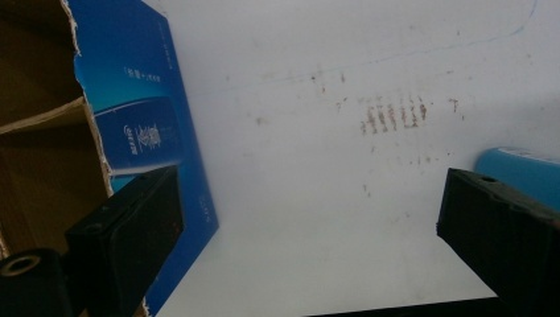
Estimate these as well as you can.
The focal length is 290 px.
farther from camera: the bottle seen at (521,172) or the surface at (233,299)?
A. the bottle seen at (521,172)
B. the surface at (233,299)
B. the surface at (233,299)
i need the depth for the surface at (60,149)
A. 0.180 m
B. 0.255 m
B. 0.255 m
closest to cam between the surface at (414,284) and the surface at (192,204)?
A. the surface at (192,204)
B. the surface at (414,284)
A. the surface at (192,204)
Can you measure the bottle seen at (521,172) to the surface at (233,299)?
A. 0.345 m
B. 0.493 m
A. 0.345 m
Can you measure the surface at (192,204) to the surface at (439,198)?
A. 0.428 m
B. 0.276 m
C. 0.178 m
B. 0.276 m
